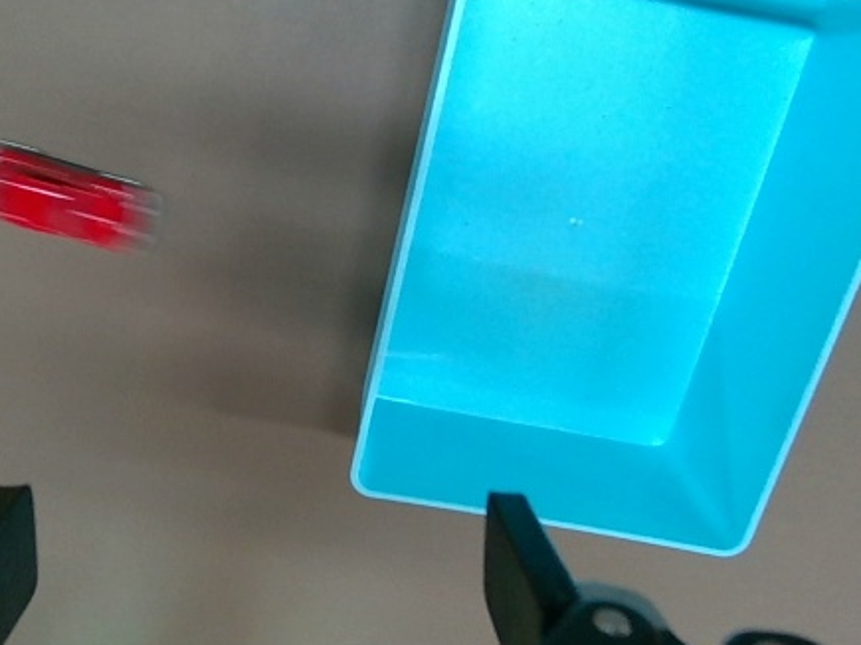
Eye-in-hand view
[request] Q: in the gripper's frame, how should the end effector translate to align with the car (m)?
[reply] left by 0.176 m and up by 0.049 m
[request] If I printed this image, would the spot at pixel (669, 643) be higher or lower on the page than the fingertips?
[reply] lower
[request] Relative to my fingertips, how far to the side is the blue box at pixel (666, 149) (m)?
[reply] right by 0.235 m
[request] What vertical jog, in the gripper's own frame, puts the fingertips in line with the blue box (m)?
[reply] up by 0.075 m
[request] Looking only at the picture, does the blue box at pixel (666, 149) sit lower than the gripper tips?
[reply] no
